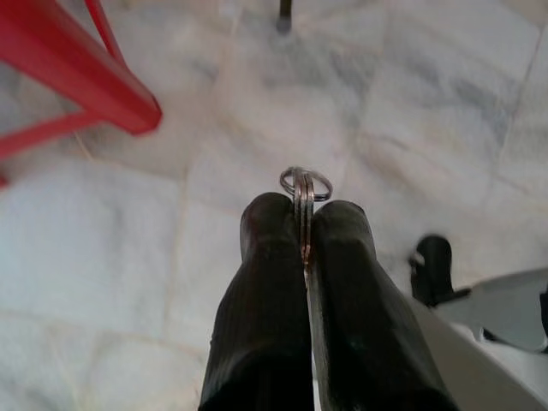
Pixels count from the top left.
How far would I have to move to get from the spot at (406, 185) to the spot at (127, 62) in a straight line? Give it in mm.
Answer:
568 millimetres.
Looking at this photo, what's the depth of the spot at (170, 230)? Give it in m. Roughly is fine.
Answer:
0.63 metres.
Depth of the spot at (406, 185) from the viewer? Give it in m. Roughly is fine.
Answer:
0.65 metres.
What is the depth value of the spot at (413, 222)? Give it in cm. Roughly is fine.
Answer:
65 centimetres.
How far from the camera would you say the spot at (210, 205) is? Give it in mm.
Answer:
633 millimetres.
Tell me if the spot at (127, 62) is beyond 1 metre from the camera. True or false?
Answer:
False.
